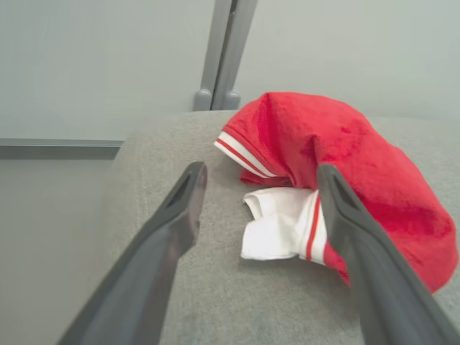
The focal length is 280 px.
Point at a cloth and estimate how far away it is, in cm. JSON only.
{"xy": [294, 130], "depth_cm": 22.7}
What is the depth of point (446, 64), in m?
0.817
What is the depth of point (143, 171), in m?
0.289
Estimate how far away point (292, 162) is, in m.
0.233
